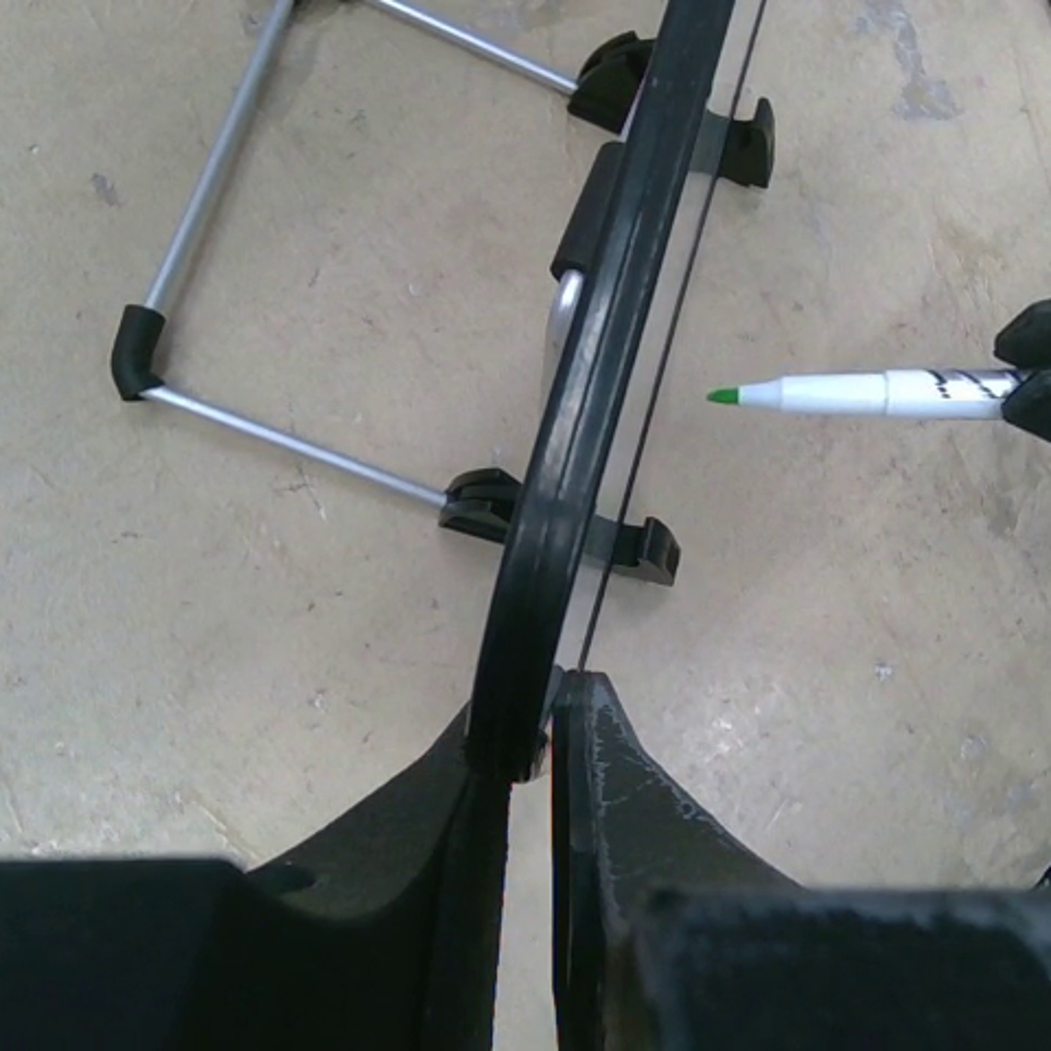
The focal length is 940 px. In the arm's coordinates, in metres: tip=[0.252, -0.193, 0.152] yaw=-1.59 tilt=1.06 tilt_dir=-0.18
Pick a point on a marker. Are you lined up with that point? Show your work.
Marker: pixel (903, 393)
Going straight down, the gripper lands at: (438, 704)
Gap right in the picture ≈ 0.072 m
Gap up in the picture ≈ 0.058 m
Picture right, in the arm's axes = (cos(yaw), sin(yaw)) = (cos(-1.59), sin(-1.59)) = (-0.019, -1.000)
Picture up, in the arm's axes = (-sin(yaw), cos(yaw)) = (1.000, -0.019)
Move = gap right × picture right + gap up × picture up = 0.072 × (-0.019, -1.000) + 0.058 × (1.000, -0.019) = (0.057, -0.073) m
Goal = tip + move = (0.252, -0.193) + (0.057, -0.073) = (0.309, -0.266) m
Length of the move = √(0.057² + (-0.073)²) = 0.093 m
Lined up (within 0.02 m)? 0.093 ≥ 0.02, so no
